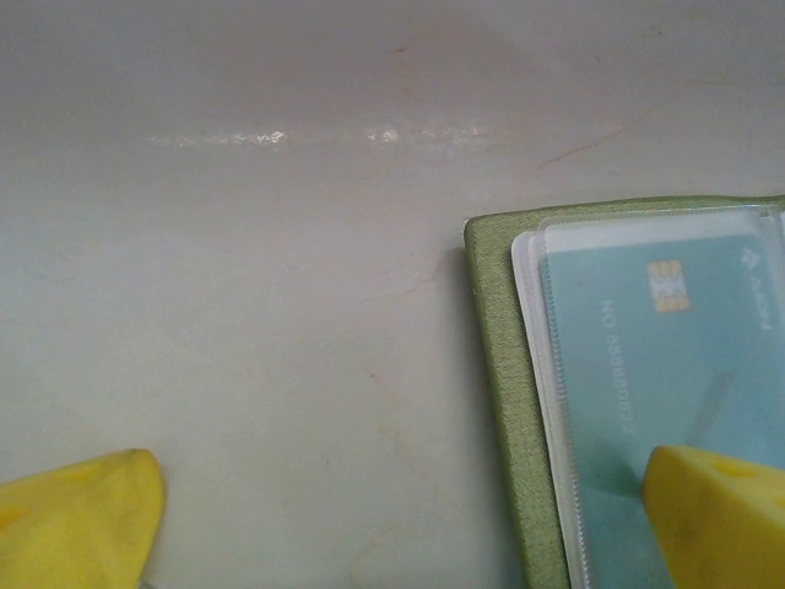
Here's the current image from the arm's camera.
Figure out whether the pale teal card at x=638, y=369 lies left or right of the hand.

right

In the direction the gripper is pointing, how far off is the pale teal card at x=638, y=369?

1.6 centimeters

